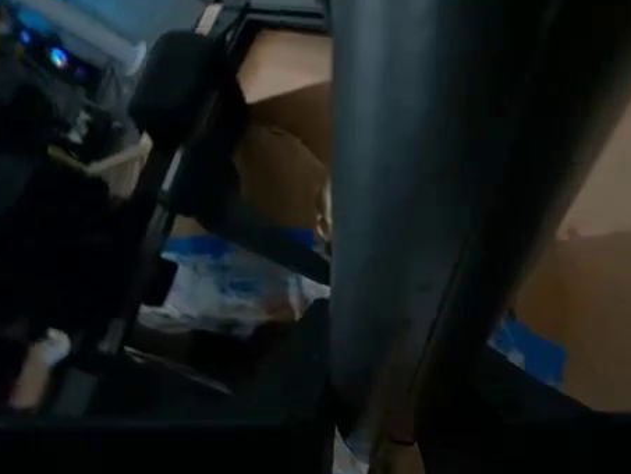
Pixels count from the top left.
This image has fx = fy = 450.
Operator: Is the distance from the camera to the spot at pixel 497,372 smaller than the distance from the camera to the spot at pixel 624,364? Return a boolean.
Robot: True
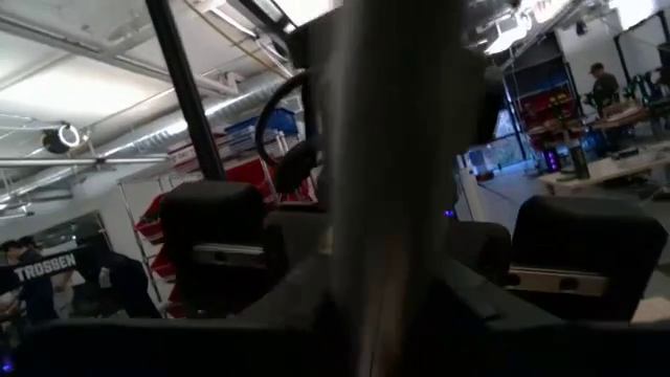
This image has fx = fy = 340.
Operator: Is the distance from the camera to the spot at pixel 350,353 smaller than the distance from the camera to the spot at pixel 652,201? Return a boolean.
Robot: True
